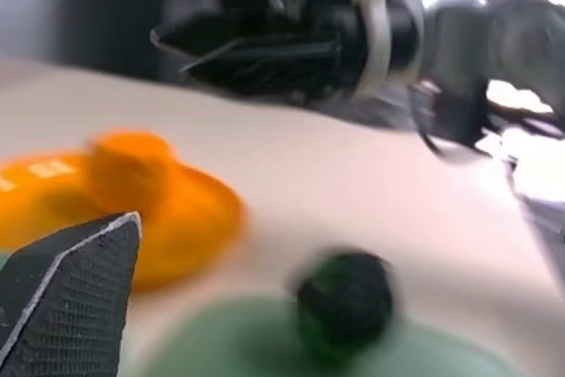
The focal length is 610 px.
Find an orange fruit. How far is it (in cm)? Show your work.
Pixel: (132, 169)
Edges: (87, 167), (172, 178)
Size in the image = sqrt((172 - 87)**2 + (178 - 167)**2) = 86 px
True size ~ 6.1 cm
Distance from the camera = focal length * true size / size in the image = 610 * 6.1 / 86 = 43.3 cm
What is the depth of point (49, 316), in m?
0.07
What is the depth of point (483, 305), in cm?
39.8
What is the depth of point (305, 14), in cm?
35.0
